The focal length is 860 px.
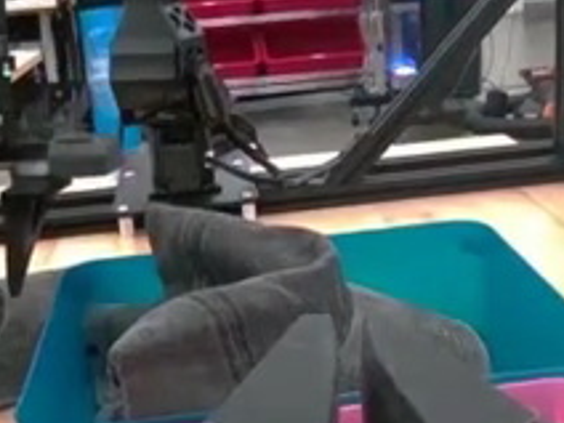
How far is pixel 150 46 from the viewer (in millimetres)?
714

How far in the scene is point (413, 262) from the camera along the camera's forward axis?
535 millimetres

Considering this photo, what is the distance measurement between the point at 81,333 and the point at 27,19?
11.274 ft

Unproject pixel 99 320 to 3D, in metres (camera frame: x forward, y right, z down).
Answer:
(0.501, -0.106, 0.064)

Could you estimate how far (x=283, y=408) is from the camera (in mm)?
78

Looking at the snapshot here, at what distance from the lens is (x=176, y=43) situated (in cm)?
71.0

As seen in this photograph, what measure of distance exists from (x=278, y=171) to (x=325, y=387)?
2.484 ft

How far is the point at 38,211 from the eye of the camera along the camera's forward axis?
1.768ft

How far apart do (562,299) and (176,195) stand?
0.410 metres

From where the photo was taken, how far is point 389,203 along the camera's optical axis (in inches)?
32.63

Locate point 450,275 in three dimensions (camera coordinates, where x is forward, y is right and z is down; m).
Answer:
(0.537, 0.105, 0.040)

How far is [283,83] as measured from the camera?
4466mm

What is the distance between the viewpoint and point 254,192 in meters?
0.796

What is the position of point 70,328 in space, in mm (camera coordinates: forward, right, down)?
(476, -117, 65)

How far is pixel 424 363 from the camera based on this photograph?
3.50 inches
